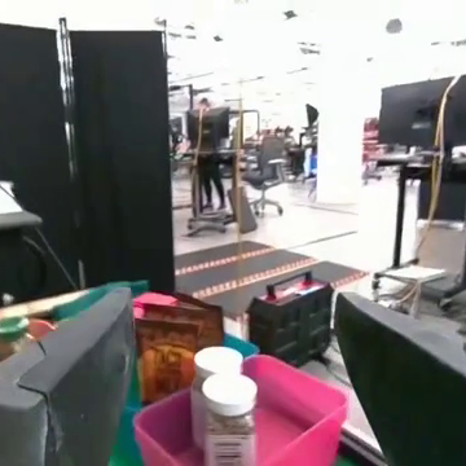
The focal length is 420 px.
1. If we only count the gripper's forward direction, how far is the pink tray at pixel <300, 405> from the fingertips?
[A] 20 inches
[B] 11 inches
B
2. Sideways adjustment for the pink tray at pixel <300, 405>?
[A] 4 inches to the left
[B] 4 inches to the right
B
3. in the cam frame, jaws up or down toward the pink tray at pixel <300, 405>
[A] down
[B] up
A
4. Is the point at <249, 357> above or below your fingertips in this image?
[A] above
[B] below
B
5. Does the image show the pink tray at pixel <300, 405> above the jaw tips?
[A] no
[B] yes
A
